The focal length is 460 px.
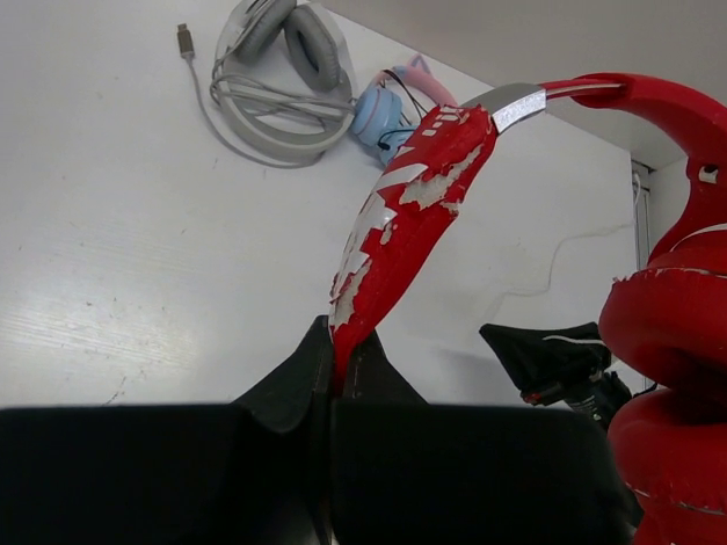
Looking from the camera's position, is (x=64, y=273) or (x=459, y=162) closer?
(x=459, y=162)

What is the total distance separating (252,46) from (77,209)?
0.29m

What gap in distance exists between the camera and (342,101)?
63.8 cm

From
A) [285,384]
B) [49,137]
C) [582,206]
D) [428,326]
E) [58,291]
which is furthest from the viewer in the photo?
[582,206]

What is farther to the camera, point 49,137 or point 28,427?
point 49,137

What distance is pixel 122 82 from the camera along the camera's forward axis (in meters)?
0.57

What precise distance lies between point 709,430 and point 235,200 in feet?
1.79

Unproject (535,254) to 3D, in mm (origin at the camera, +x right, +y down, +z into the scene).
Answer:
(294, -31, 778)

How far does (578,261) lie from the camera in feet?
2.67

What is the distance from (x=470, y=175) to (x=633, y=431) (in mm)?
122

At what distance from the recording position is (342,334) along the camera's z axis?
0.11 m

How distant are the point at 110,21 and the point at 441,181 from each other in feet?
2.16

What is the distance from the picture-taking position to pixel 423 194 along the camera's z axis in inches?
4.00

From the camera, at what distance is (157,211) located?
0.55 meters

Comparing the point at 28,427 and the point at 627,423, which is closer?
the point at 28,427

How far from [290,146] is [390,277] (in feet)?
1.72

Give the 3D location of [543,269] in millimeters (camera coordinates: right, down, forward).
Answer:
(308, -5, 777)

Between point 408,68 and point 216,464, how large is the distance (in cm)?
76.6

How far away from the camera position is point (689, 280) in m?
0.14

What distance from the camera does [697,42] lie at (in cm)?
68.3

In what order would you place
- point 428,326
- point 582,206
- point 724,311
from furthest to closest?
point 582,206, point 428,326, point 724,311

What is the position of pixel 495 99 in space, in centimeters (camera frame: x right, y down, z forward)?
(3.1, -4.1, 10.8)

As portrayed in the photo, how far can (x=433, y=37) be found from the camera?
2.449ft
